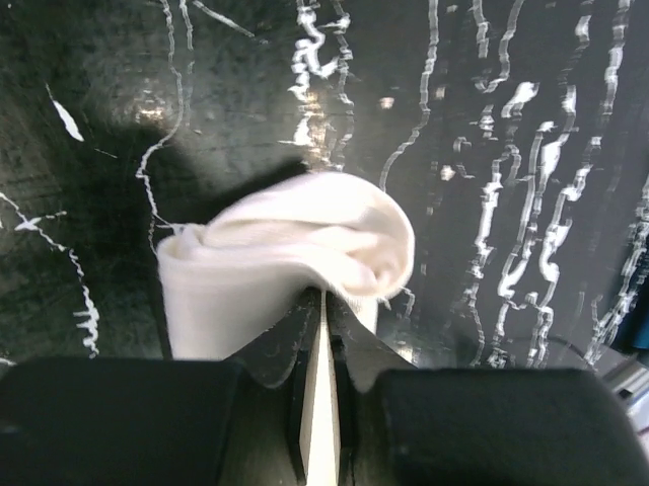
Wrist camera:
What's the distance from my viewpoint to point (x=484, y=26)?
approximately 15.7 cm

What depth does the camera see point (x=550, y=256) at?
approximately 25.5 cm

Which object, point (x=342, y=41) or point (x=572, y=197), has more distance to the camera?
point (x=572, y=197)

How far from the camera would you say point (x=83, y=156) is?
approximately 10.3 cm

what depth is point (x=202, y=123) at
approximately 11.5 cm

